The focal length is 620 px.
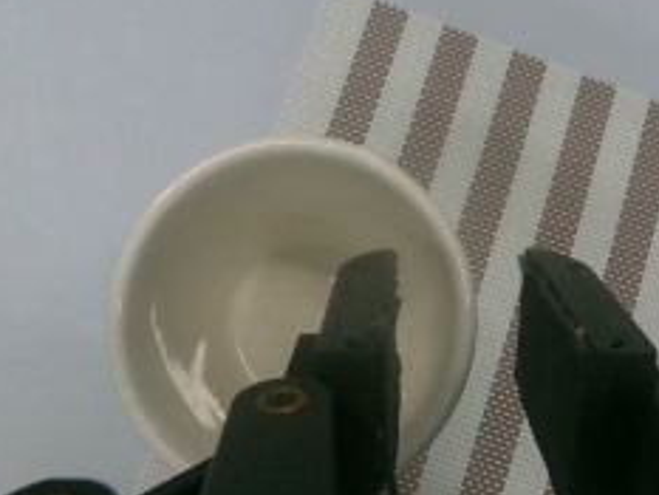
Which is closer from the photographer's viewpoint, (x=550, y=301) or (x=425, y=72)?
(x=550, y=301)

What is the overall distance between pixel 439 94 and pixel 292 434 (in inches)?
5.46

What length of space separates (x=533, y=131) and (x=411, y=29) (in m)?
0.048

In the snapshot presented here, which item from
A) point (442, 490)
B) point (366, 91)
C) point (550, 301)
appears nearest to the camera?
point (550, 301)

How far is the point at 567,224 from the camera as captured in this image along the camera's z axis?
0.173 metres

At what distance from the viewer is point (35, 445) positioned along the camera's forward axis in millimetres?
170

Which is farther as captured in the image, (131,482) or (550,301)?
(131,482)

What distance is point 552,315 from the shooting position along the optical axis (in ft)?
0.268

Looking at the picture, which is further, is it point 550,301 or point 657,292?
point 657,292

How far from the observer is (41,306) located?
176 mm

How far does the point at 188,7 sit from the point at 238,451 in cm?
16.0

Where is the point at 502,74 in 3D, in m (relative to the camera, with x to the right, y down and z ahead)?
(0.052, -0.052, 0.182)

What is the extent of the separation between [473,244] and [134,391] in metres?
0.105

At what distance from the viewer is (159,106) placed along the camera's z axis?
0.185m

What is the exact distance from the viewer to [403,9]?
0.613ft

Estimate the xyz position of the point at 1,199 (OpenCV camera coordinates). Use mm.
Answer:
(-90, -13, 182)

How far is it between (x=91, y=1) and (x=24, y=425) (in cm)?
12.2

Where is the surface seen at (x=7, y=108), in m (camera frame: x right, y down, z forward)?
(-0.090, -0.039, 0.187)

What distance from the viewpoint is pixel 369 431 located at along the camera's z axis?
0.246 feet

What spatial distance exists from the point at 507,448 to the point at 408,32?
0.125 m

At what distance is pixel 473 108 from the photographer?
0.180 meters

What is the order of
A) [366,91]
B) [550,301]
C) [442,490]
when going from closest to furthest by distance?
1. [550,301]
2. [442,490]
3. [366,91]

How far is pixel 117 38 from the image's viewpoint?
0.189 meters
